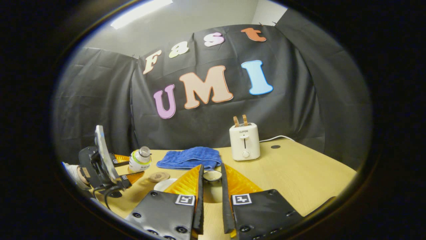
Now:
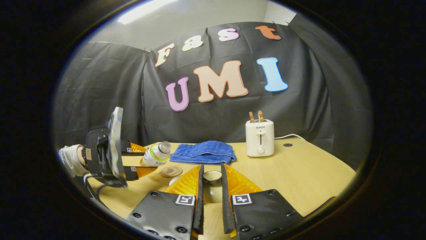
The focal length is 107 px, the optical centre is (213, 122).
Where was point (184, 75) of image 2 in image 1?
[170, 83]
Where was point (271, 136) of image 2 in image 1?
[255, 139]
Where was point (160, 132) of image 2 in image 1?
[149, 140]
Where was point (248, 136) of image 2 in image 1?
[232, 140]
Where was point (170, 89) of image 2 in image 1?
[157, 96]
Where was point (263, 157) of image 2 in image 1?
[249, 160]
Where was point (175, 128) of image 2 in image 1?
[164, 136]
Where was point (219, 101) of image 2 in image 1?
[205, 107]
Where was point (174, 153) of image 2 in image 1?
[162, 160]
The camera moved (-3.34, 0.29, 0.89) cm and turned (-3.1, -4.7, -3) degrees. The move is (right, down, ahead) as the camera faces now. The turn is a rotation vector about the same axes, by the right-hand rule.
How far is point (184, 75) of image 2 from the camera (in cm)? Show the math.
In image 1: (170, 83)
Lens distortion: too large to triangulate
Depth ≈ 85.2 cm
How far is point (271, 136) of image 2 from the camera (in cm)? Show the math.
In image 1: (255, 139)
Lens distortion: too large to triangulate
Depth ≈ 37.9 cm
